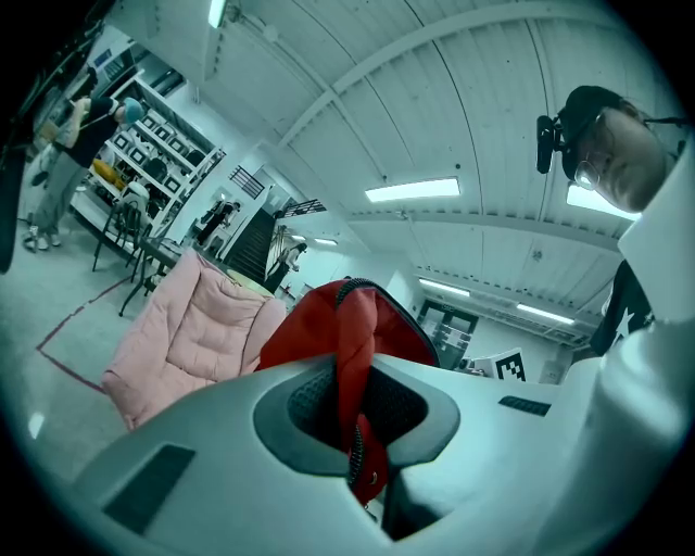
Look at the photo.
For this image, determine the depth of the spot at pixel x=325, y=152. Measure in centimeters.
223.6 centimeters.
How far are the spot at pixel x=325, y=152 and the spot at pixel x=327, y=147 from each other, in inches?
It comes to 5.2 inches.
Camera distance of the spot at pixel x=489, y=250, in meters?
Maybe 2.179 meters.
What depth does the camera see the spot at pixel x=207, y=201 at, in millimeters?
It's roughly 1889 millimeters from the lens.
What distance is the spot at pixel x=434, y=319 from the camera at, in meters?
4.931 meters.
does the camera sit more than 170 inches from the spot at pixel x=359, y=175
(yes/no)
no
